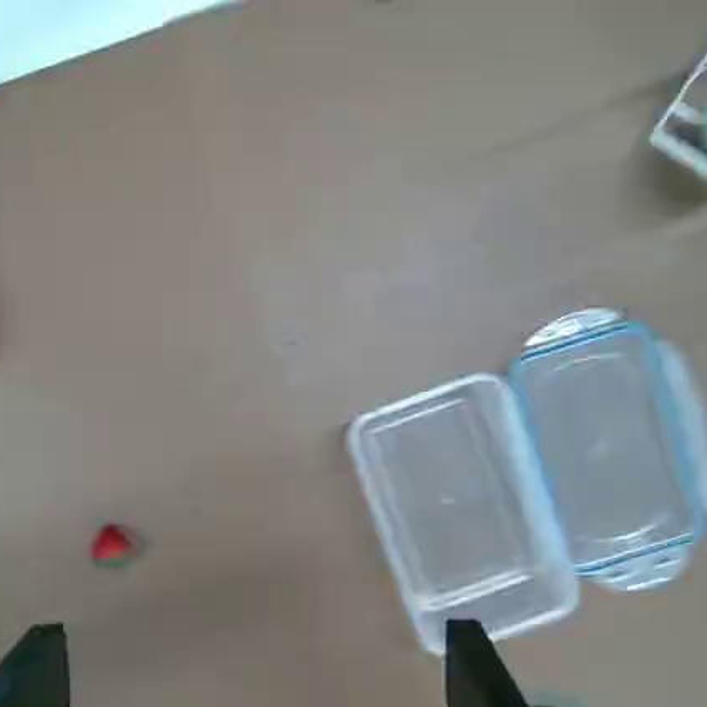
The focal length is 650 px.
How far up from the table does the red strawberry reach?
0.7 in
